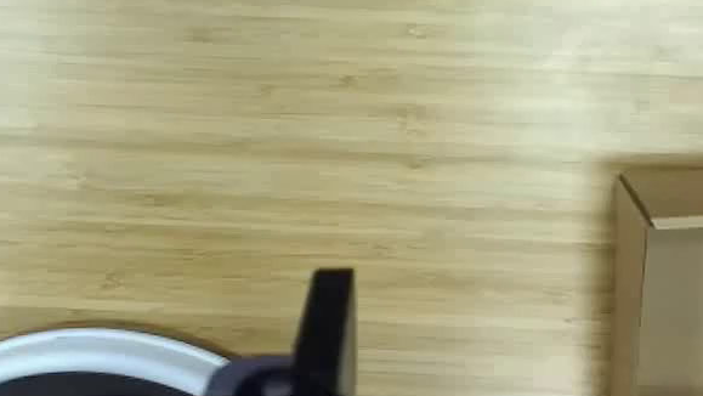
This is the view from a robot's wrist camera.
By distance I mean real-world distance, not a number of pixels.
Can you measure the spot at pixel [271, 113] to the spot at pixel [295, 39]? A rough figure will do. 4 cm
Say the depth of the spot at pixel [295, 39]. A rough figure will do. 45 cm
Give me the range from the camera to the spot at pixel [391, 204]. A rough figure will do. 47 cm
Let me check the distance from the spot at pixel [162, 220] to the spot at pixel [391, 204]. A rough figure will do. 12 cm
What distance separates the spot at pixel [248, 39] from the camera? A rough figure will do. 45 cm
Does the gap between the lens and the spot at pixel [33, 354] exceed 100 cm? No
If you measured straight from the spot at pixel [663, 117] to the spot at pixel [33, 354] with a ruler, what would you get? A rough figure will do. 35 cm
